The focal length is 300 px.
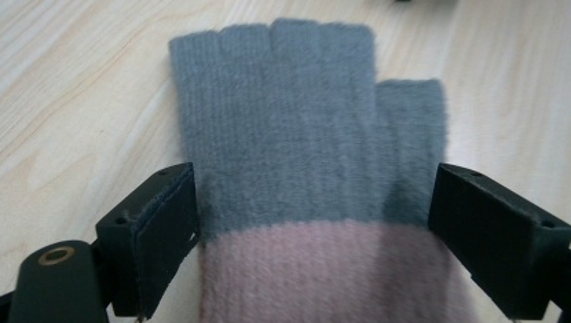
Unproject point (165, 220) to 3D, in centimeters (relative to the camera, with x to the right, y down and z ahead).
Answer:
(-2.9, 1.5, 7.4)

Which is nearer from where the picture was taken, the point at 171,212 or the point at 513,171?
the point at 171,212

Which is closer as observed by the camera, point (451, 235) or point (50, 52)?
point (451, 235)

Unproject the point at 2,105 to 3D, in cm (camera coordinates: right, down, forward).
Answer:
(-12.7, -2.5, 13.4)

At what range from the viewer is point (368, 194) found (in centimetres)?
10.8

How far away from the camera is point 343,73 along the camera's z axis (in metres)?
0.127

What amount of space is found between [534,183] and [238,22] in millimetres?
168

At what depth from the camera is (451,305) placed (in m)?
0.092

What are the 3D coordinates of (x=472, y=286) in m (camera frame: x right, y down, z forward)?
(0.065, 0.043, 0.102)

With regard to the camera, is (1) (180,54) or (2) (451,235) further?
(1) (180,54)

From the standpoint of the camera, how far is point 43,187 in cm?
12.3

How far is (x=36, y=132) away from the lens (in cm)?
13.1

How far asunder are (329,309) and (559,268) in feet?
0.189

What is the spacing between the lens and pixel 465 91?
0.507 ft

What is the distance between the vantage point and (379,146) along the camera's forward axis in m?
0.114

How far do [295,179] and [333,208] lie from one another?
0.017 meters

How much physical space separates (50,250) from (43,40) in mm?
138

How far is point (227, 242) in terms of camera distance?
9.9cm

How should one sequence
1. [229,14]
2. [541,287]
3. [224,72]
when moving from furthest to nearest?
[229,14] → [224,72] → [541,287]

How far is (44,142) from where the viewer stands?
0.426ft

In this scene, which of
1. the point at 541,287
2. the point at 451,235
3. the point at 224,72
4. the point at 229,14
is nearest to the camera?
the point at 541,287

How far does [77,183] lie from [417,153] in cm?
14.0

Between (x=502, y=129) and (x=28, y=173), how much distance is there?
0.719 feet
